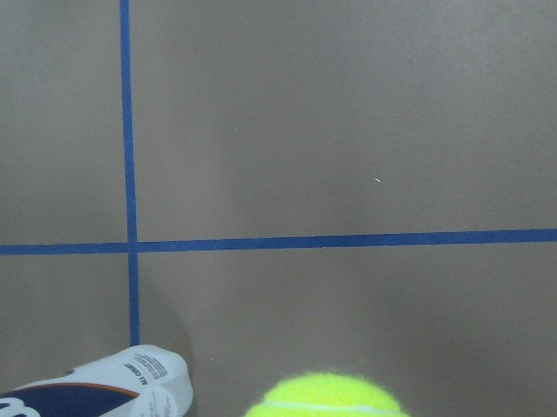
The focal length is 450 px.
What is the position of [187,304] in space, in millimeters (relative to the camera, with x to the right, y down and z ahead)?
(-85, 90, 426)

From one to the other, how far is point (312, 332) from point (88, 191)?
10.24 inches

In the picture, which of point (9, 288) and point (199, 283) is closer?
point (199, 283)

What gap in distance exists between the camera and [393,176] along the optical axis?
383mm

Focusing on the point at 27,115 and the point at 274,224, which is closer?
the point at 274,224

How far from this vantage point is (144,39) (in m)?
0.445

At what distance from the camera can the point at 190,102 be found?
1.414 ft

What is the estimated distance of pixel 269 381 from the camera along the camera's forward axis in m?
0.405

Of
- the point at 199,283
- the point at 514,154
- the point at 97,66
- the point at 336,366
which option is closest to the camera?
the point at 514,154

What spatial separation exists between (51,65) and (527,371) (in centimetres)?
52.7

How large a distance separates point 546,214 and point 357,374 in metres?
0.201

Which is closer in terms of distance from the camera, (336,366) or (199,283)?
(336,366)

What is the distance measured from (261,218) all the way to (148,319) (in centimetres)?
14.8

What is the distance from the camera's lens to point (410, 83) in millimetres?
381

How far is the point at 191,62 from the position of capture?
1.416 ft

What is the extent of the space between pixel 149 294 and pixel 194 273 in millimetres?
51

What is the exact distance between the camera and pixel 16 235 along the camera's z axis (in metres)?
0.476

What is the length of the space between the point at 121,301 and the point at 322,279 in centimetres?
19.8

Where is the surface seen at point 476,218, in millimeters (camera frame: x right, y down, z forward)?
(161, 8, 366)

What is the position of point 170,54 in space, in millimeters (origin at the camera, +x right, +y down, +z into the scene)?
(-104, -150, 437)

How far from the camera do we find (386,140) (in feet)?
1.263

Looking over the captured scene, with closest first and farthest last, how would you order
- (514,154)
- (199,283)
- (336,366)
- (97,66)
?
(514,154), (336,366), (199,283), (97,66)

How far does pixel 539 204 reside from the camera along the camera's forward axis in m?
0.354
